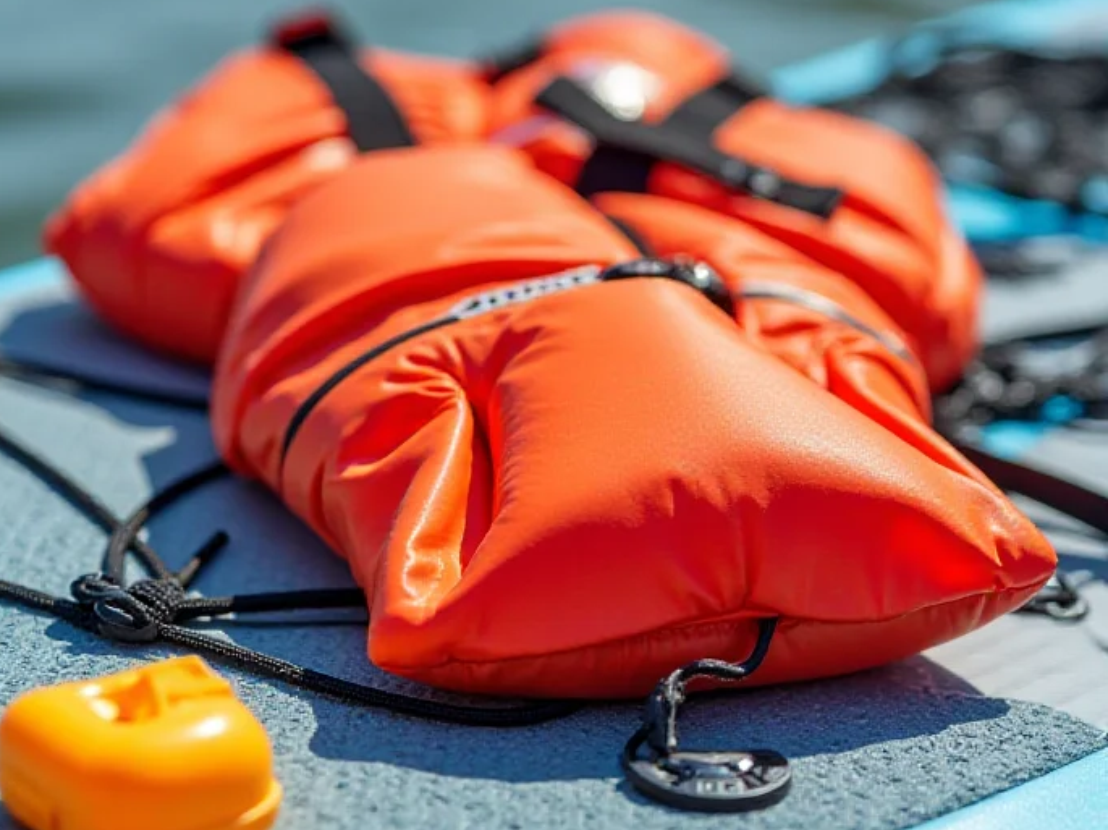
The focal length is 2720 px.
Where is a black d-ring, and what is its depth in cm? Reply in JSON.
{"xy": [706, 777], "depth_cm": 91.6}
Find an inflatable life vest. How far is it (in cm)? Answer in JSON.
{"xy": [594, 444], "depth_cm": 95.9}
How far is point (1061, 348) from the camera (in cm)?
136.9
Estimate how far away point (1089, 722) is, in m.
0.980
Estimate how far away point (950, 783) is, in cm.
92.9
